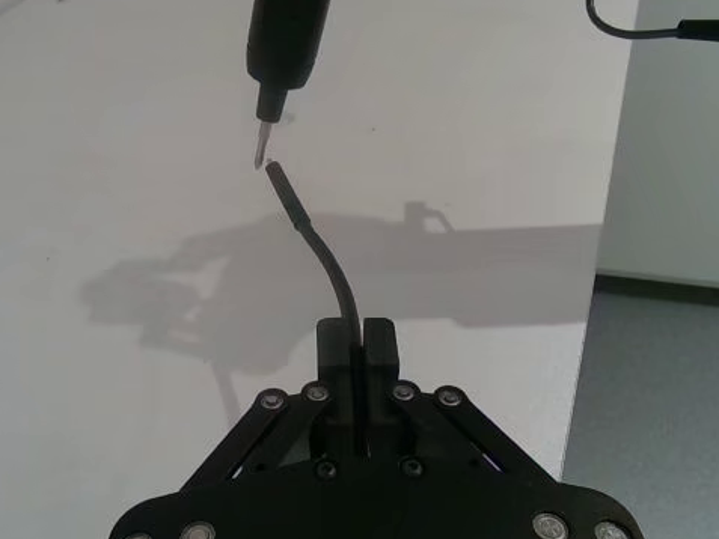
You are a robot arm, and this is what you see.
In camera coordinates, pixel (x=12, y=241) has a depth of 31.4 cm.
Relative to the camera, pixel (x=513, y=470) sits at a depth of 12.4 cm.
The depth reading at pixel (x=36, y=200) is 33.5 cm.
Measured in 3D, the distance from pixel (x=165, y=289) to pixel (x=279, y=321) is 6.2 cm.
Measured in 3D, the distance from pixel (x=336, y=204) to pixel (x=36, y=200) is 17.4 cm.
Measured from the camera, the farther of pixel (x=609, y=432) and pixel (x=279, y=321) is pixel (x=609, y=432).
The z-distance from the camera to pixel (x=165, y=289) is 29.1 cm.
